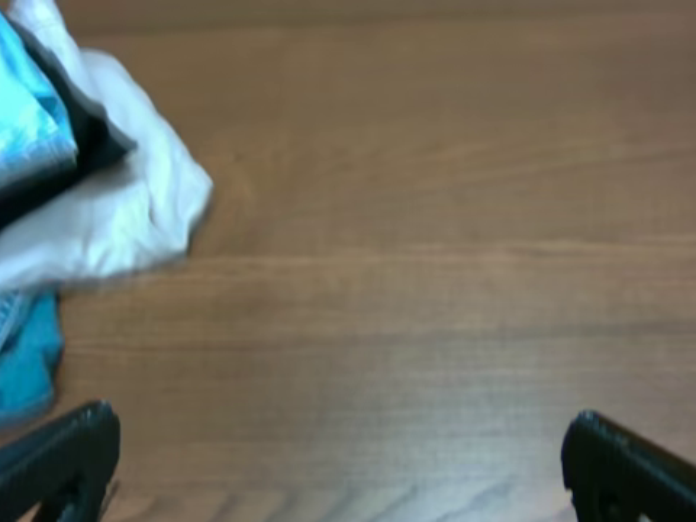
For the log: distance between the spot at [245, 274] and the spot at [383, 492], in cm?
Roughly 16.8 centimeters.

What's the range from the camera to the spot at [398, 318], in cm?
Roughly 30.5 centimeters.

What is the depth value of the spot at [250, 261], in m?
Roughly 0.339 meters.

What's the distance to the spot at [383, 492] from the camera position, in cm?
Roughly 23.9 centimeters.

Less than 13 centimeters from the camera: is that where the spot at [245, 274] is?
No.

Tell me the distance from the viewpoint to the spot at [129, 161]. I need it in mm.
Roughly 351 millimeters.

